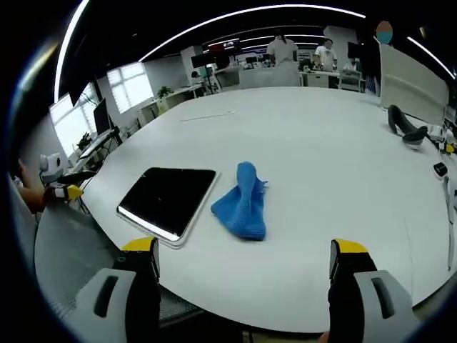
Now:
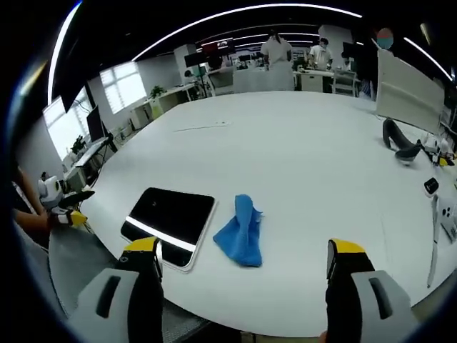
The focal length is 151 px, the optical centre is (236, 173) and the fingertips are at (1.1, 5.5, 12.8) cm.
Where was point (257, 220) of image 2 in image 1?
[261, 191]
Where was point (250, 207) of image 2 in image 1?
[254, 175]
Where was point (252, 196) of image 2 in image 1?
[255, 164]
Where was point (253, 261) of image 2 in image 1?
[256, 231]
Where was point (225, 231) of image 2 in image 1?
[224, 200]
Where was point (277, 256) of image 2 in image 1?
[282, 231]
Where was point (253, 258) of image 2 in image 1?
[256, 227]
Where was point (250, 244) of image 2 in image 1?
[252, 213]
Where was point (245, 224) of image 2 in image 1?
[247, 191]
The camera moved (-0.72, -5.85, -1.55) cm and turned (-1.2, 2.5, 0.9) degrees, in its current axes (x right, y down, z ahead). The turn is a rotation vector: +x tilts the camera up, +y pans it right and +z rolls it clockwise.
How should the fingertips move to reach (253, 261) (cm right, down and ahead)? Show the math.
In image 1: (256, 231)
Lens distortion: too large to triangulate
Depth by eye ≈ 18.9 cm
Right of the camera ≈ 2.5 cm
Down from the camera ≈ 12.7 cm
From the fingertips = (right, down, depth) − fingertips = (2.5, 12.7, 18.9) − (1.1, 5.5, 12.8) = (1.4, 7.2, 6.1) cm
If I closed now, would that point be between the fingertips? no
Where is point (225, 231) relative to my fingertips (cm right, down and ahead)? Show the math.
In image 1: (224, 200)
Lens distortion: too large to triangulate
Depth by eye ≈ 23.6 cm
Right of the camera ≈ -1.9 cm
Down from the camera ≈ 9.5 cm
From the fingertips = (right, down, depth) − fingertips = (-1.9, 9.5, 23.6) − (1.1, 5.5, 12.8) = (-3.0, 4.0, 10.8) cm
If I closed now, would that point be between the fingertips? no
